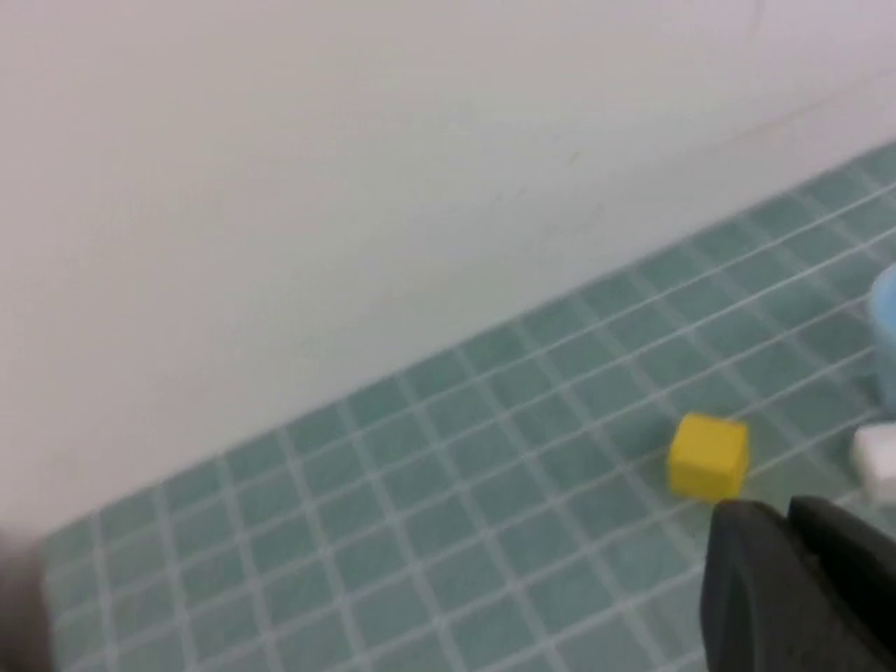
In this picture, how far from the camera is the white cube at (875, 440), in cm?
46.0 cm

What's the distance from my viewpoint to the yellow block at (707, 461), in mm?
478 mm

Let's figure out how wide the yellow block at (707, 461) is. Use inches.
1.7 in

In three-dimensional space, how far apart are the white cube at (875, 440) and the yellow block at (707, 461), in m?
0.087 m

